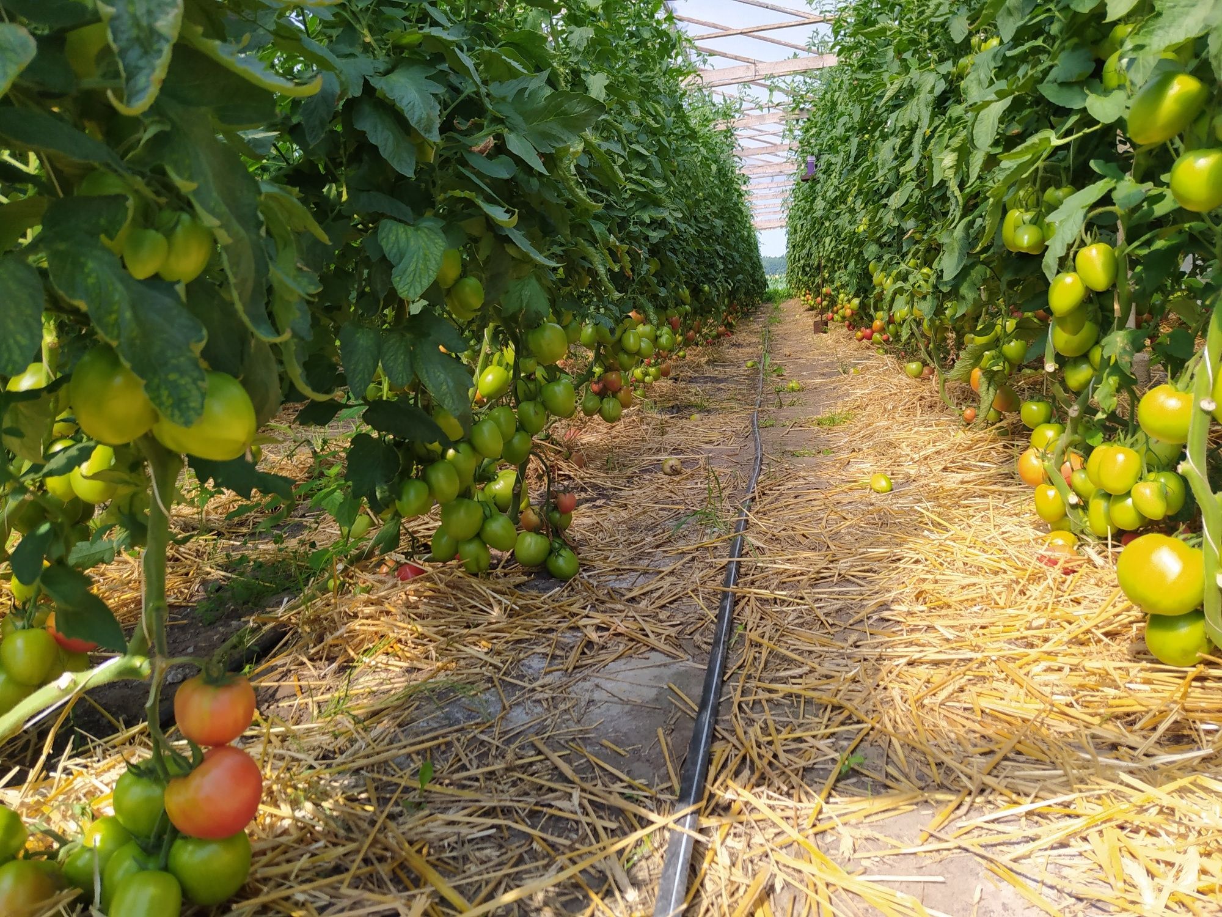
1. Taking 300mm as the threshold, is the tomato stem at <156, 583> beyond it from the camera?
yes
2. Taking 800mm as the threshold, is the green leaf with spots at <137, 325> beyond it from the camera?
no
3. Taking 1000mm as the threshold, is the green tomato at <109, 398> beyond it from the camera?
no
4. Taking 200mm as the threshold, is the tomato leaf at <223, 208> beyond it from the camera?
yes
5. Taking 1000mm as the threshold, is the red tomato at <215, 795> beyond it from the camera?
no
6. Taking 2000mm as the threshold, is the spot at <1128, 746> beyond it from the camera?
no
